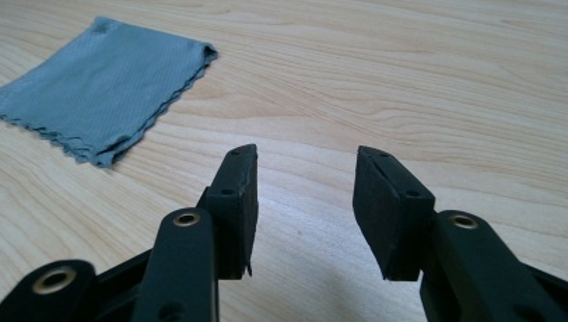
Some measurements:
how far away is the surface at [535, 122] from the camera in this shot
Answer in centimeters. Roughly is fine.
roughly 17 cm

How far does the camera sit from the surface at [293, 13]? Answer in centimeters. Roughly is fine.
roughly 27 cm

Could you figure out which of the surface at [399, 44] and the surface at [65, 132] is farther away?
the surface at [399, 44]

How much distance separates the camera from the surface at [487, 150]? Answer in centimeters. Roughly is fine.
roughly 16 cm

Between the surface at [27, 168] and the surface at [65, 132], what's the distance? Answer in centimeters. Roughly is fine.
roughly 3 cm

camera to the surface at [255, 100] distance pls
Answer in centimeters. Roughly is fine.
roughly 20 cm

